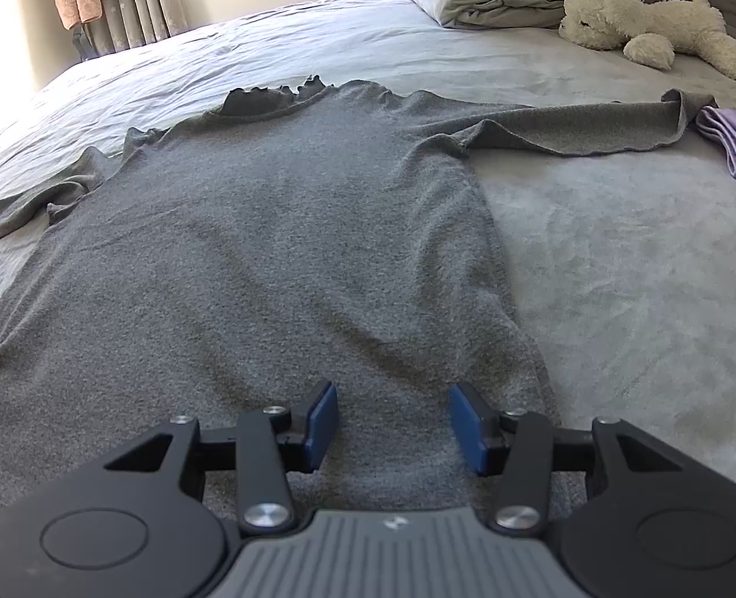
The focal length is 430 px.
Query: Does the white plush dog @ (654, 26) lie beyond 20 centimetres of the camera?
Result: yep
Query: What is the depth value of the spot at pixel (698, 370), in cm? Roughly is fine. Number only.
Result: 14
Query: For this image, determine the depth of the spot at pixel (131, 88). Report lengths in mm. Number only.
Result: 735
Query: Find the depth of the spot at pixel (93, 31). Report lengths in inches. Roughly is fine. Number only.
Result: 74
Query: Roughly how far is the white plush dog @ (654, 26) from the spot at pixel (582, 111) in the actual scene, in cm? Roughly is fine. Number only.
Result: 36
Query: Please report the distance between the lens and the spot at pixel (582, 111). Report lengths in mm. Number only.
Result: 308
